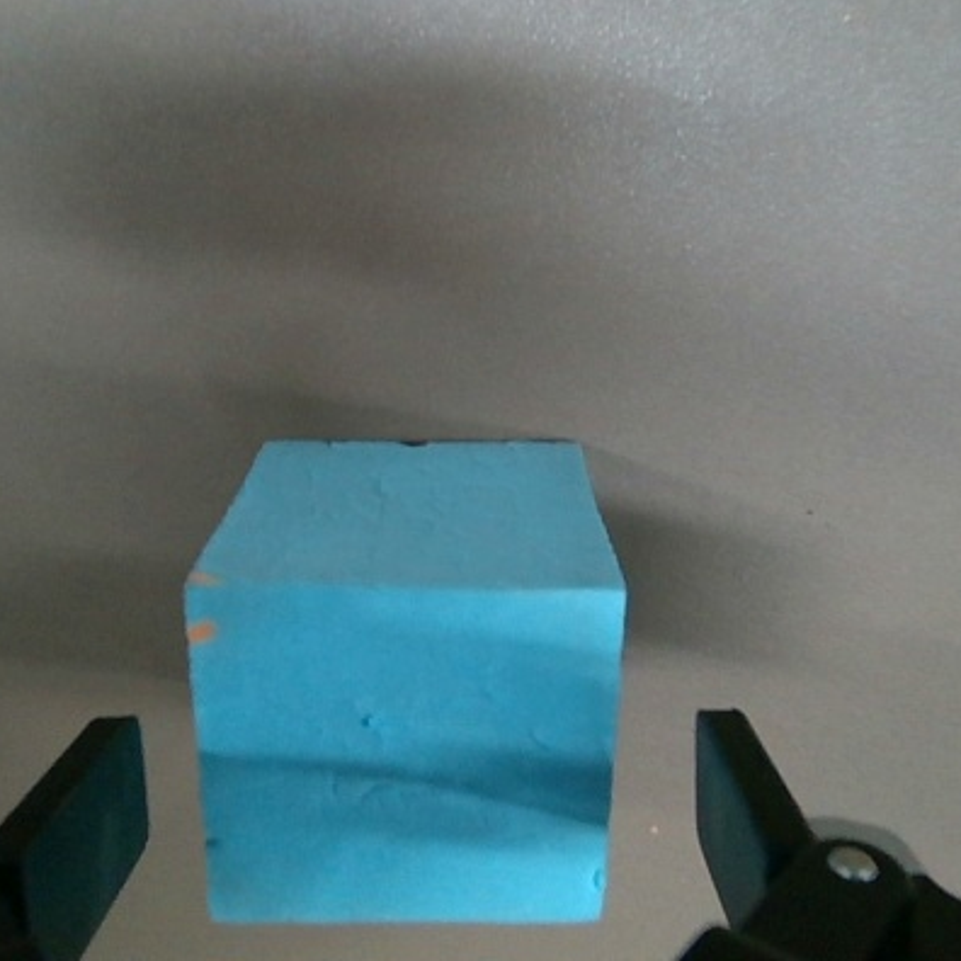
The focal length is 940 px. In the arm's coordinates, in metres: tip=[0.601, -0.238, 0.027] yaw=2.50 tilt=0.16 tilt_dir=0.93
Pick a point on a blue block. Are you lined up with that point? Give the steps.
Blue block: pixel (406, 610)
Going straight down, the gripper lands at: (421, 724)
Offset right in the image ≈ 0.000 m
Offset up in the image ≈ 0.036 m
Image right, in the arm's axes = (cos(yaw), sin(yaw)) = (cos(2.50), sin(2.50)) = (-0.801, 0.598)
Image up, in the arm's axes = (-sin(yaw), cos(yaw)) = (-0.598, -0.801)
Move = offset right × image right + offset up × image up = 0.000 × (-0.801, 0.598) + 0.036 × (-0.598, -0.801) = (-0.022, -0.029) m
Target = tip + move = (0.601, -0.238) + (-0.022, -0.029) = (0.579, -0.267) m
Distance to move = √((-0.022)² + (-0.029)²) = 0.036 m
Lined up (within 0.02 m)? 0.036 ≥ 0.02, so no
